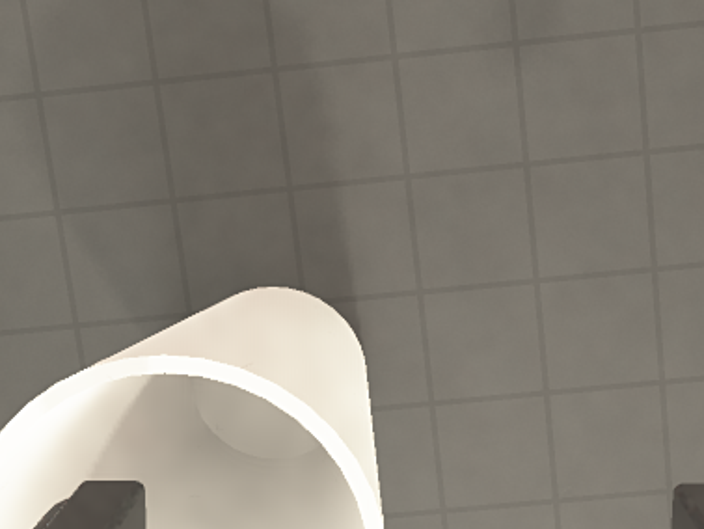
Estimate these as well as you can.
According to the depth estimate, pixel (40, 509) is 6.7 inches from the camera.
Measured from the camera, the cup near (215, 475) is 9.0 inches away.
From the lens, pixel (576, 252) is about 8.9 inches away.
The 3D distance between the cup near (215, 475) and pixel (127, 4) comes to 4.9 inches.
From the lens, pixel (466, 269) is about 9.0 inches away.
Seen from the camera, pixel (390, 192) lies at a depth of 8.9 inches.
